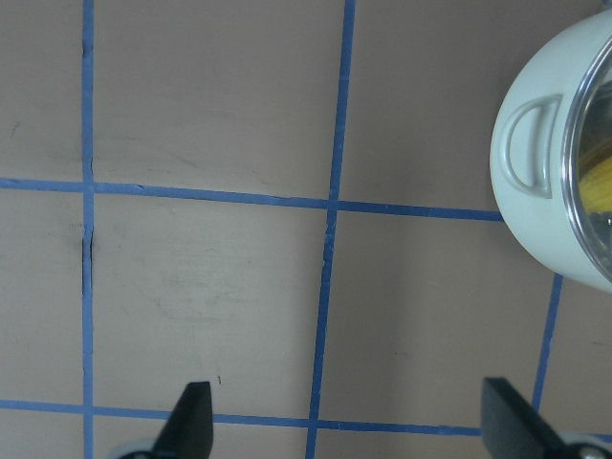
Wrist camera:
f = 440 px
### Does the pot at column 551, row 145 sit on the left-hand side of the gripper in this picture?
no

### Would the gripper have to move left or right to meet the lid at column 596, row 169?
right

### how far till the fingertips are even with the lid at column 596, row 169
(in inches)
8.7 inches

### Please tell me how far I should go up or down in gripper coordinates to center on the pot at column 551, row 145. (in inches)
4.0 inches up

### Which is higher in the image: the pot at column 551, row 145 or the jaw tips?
the pot at column 551, row 145

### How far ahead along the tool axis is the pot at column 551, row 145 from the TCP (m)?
0.159 metres

